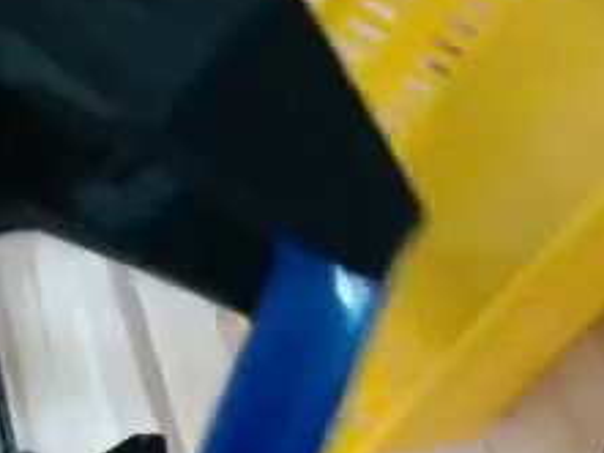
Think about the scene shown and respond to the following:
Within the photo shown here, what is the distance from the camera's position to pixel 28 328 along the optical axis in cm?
49.1

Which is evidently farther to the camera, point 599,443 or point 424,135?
point 424,135

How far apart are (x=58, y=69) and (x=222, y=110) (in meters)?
0.019

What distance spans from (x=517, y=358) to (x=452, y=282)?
5.5 cm

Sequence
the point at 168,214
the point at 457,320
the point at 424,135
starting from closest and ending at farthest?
the point at 168,214
the point at 457,320
the point at 424,135

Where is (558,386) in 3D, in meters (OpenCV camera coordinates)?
(0.069, 0.043, 0.235)

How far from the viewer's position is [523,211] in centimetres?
25.2

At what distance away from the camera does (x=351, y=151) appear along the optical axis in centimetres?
11.4

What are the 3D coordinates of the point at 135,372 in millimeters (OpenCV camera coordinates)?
(-75, 66, 398)

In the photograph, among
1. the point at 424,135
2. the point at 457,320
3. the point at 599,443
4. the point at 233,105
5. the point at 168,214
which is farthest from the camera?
the point at 424,135

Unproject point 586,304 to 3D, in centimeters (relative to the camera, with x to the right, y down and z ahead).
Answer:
(6.8, 1.9, 21.1)

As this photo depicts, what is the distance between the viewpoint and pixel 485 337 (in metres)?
0.190

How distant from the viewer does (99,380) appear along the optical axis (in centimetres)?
42.3

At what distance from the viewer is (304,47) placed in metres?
0.111

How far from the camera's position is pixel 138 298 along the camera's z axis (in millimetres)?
406

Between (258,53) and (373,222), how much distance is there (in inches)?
1.00

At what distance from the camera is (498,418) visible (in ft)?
0.811

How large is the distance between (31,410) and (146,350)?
116 mm

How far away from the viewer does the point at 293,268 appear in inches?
4.99

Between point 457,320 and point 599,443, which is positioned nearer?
point 599,443

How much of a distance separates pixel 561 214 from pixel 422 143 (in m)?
0.058
